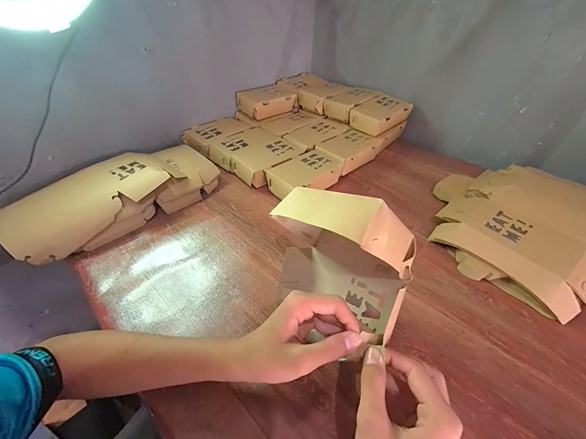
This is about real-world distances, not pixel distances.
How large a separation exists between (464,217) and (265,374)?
40.8 centimetres

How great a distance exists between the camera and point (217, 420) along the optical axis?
0.924 ft

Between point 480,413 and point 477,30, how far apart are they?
2.394 feet

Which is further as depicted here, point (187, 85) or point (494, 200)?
point (187, 85)

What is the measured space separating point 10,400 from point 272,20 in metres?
0.94

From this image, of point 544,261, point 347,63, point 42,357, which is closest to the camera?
point 42,357

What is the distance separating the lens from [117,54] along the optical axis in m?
0.57

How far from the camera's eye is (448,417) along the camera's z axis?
202 mm

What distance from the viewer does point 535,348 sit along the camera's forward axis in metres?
0.34

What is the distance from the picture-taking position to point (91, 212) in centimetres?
46.3

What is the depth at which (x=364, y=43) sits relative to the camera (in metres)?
0.81

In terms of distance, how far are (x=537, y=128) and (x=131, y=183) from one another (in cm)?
84.8

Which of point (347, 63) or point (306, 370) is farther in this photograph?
point (347, 63)

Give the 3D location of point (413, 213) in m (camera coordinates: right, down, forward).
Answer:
(0.242, -0.012, 0.547)

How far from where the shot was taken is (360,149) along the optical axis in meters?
0.65

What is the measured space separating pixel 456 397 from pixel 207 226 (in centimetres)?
44.4

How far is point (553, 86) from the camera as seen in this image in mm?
551

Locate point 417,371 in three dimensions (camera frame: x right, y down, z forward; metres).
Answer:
(0.104, 0.127, 0.228)

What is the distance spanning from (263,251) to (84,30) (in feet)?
1.59

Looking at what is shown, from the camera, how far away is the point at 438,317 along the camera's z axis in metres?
0.37

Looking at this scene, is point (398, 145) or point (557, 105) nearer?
point (557, 105)

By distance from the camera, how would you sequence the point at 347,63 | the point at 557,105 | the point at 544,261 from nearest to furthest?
the point at 544,261, the point at 557,105, the point at 347,63

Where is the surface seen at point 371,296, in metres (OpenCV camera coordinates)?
(0.087, 0.086, 0.304)
